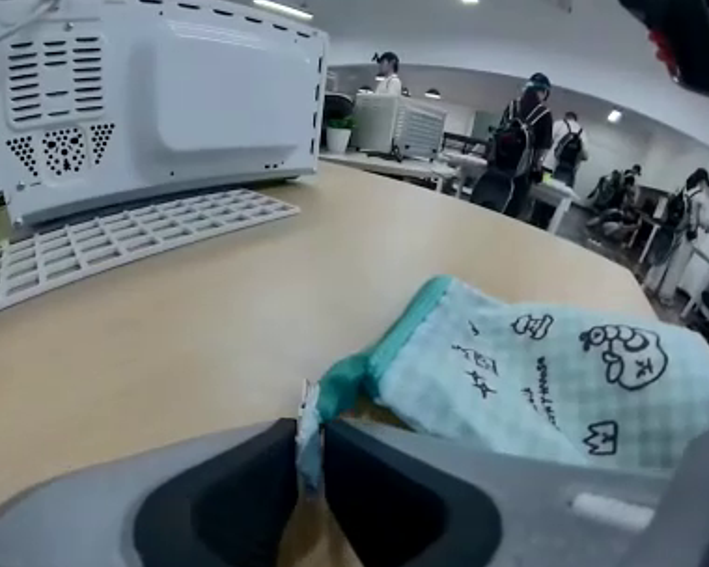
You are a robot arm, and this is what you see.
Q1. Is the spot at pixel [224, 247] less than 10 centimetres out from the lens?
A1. nope

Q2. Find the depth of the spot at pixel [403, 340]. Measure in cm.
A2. 15.1 centimetres

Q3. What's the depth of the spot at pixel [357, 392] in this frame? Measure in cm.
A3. 12.9 centimetres

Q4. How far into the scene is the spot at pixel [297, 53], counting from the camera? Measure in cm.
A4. 34.0 centimetres

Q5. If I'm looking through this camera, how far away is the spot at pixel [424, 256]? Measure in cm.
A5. 30.1 centimetres

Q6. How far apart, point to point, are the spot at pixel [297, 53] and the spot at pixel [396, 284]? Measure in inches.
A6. 14.7 inches

